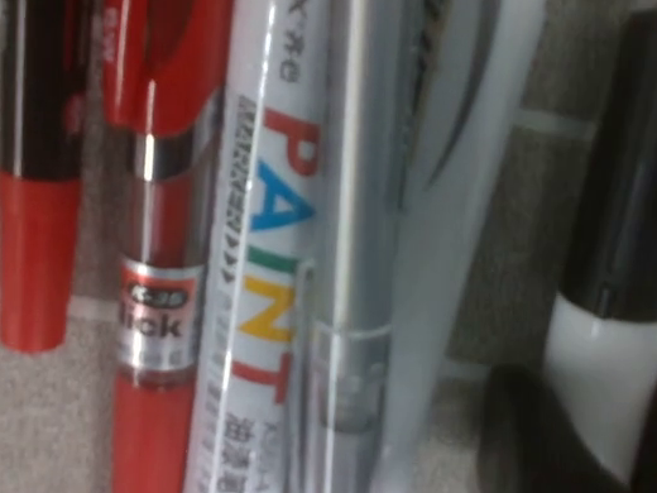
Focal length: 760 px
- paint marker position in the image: (252, 287)
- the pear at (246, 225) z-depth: Not visible
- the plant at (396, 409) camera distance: No plant in view
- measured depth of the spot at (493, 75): 9cm
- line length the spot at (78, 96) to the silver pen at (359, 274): 4cm
